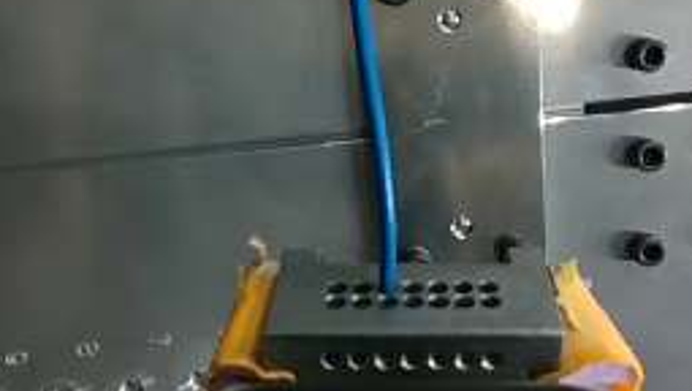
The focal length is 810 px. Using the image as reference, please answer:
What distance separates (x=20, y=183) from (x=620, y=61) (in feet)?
0.560

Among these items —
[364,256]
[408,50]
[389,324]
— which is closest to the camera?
[389,324]

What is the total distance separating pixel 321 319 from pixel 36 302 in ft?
0.500

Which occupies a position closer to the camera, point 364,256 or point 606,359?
point 606,359

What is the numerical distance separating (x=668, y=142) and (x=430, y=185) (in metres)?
0.073

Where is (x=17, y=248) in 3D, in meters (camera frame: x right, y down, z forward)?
(-0.090, 0.015, 0.233)

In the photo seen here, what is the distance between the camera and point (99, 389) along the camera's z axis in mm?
247

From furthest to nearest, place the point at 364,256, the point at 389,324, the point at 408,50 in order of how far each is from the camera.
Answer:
the point at 364,256 → the point at 408,50 → the point at 389,324

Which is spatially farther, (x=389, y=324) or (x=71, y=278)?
(x=71, y=278)

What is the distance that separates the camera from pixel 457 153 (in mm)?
230

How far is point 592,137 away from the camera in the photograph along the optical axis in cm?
23.5

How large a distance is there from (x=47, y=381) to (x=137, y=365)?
0.025 meters

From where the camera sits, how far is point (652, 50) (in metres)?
0.230

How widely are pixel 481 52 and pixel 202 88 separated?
0.077 metres

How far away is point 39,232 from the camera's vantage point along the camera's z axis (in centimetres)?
23.2

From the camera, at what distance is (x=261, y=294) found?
12.3 centimetres

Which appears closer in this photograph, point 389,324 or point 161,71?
point 389,324

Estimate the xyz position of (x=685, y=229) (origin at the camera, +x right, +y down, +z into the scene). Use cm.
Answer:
(10.4, 1.0, 24.6)

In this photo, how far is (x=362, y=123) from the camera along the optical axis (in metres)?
0.231

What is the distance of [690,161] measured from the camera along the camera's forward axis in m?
0.240

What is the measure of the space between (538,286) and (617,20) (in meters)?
0.137

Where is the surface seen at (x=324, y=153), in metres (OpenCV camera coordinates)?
(-0.006, -0.012, 0.232)

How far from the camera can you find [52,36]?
0.716 ft
